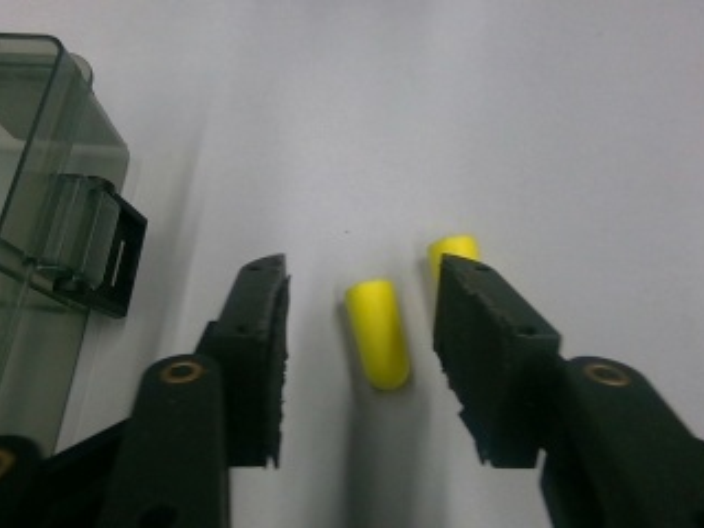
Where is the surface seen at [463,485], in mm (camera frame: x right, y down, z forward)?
(26, 52, 114)

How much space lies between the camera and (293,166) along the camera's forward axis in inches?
5.50

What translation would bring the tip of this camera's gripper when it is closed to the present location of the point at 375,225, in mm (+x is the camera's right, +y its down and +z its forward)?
(4, -18, 21)

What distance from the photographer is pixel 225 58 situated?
0.499 feet

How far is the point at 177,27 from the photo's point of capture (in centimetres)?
15.6

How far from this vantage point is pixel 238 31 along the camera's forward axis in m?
0.156

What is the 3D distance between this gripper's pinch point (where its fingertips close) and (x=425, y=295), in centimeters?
2.2

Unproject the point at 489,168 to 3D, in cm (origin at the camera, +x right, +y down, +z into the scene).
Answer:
(4.0, -2.8, 14.3)

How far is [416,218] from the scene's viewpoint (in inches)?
5.35

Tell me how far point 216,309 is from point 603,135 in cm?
12.5

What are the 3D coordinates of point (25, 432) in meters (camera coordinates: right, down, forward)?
(-0.068, 0.035, 0.095)

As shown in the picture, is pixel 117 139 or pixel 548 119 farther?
pixel 548 119

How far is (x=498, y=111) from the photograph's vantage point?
0.491 ft

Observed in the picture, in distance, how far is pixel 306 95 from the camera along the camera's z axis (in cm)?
14.8

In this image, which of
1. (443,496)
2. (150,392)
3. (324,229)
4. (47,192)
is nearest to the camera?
(150,392)

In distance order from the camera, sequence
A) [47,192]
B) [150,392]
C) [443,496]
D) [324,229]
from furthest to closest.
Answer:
[324,229] → [443,496] → [47,192] → [150,392]

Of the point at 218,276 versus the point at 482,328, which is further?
the point at 218,276

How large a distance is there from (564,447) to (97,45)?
172 millimetres

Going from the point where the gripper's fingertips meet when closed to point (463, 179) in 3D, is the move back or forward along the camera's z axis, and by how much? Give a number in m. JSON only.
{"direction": "forward", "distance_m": 0.027}

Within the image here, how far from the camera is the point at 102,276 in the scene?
102mm

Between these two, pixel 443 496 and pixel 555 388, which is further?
pixel 443 496

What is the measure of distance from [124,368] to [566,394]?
0.332 feet

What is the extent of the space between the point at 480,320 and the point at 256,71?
0.113 metres

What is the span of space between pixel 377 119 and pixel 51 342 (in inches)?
4.18

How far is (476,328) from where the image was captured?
8.1cm

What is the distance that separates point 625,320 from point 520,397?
0.244 ft

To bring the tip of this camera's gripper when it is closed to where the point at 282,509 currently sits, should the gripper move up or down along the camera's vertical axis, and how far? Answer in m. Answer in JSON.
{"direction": "down", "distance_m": 0.049}
